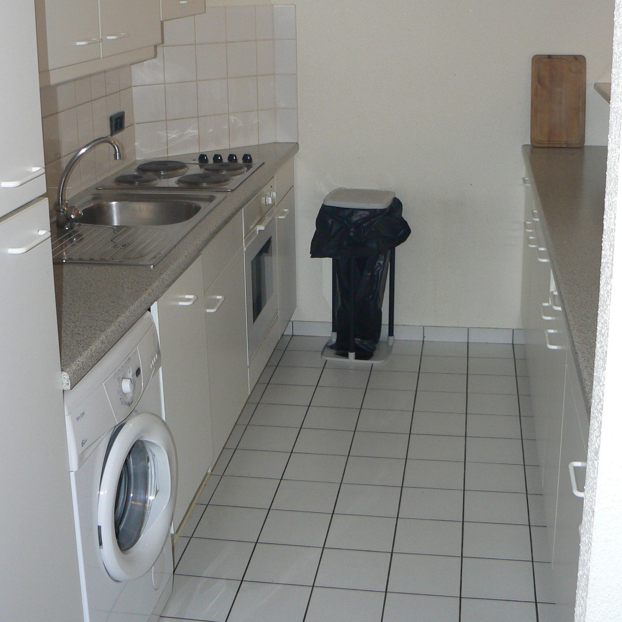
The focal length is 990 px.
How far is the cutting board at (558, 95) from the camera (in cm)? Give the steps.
Opposite edges: (558, 54), (557, 147)
True size ≈ 38.9 cm
Apparent size = sqrt((558 - 557)^2 + (147 - 54)^2) = 93 px
Depth = focal length * true size / apparent size = 990 * 38.9 / 93 = 414.1 cm
